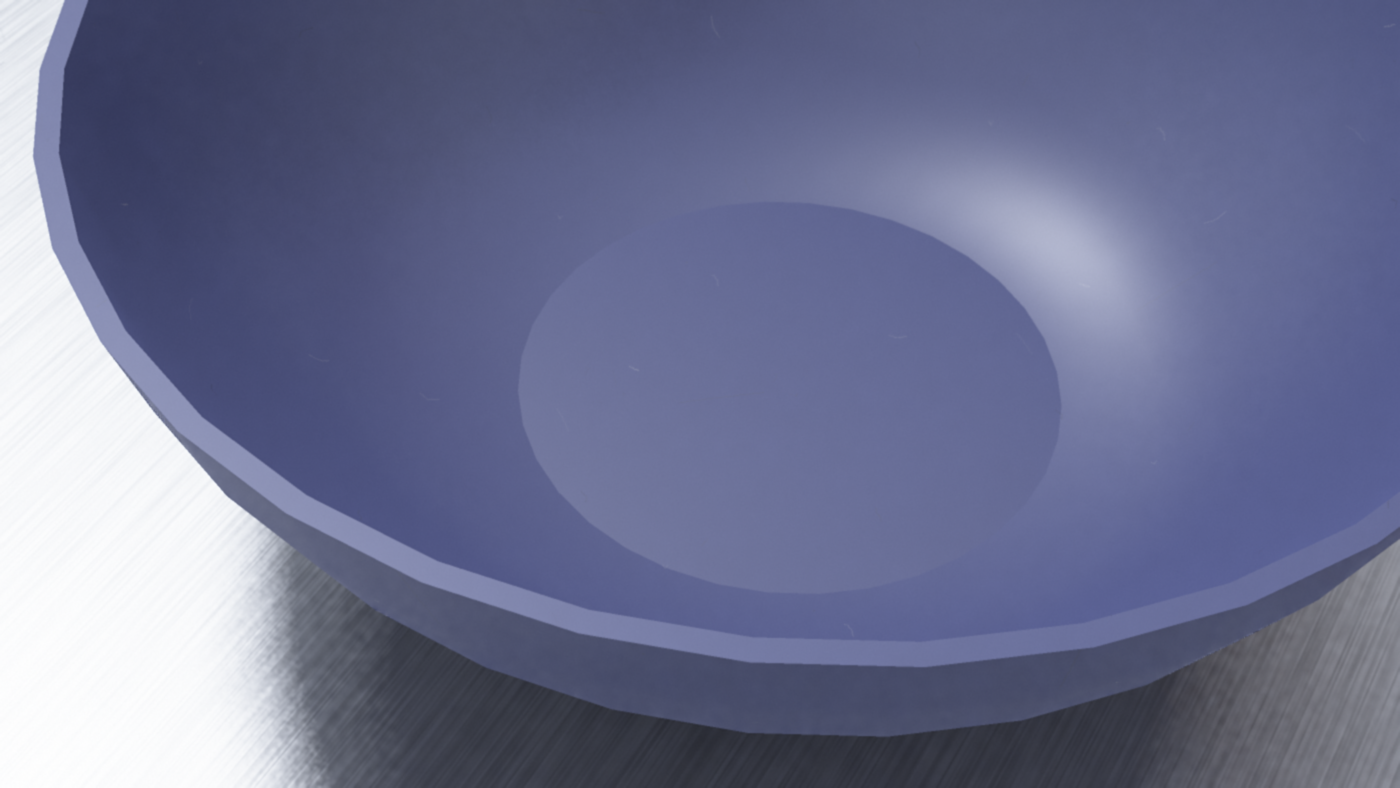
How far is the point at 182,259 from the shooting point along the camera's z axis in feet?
0.930

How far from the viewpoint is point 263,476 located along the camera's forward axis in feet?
0.730

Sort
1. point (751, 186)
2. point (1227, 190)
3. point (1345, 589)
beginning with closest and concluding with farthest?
1. point (1345, 589)
2. point (1227, 190)
3. point (751, 186)

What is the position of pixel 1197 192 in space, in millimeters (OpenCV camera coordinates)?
(75, -30, 327)

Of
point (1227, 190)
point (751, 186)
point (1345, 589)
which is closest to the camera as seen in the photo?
point (1345, 589)

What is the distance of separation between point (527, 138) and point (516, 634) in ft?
0.459

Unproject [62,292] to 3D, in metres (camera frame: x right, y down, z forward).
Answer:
(-0.097, -0.015, 0.332)

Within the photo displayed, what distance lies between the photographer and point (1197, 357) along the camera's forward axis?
312 mm

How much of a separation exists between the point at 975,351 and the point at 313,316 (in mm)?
97

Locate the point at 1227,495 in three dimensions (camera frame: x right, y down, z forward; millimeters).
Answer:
(70, 13, 288)

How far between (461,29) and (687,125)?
1.55 inches

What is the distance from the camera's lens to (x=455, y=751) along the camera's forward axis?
276mm

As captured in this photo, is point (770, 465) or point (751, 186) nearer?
point (770, 465)

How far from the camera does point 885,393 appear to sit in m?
0.316

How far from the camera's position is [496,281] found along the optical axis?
32.8cm

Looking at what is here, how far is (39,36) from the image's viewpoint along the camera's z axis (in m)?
0.376

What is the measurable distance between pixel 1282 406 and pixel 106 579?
16.1 centimetres

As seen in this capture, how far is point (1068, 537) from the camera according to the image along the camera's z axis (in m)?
0.295

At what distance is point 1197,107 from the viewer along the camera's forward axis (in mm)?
330

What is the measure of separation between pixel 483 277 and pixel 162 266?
62mm

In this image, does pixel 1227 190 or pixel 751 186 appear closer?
pixel 1227 190
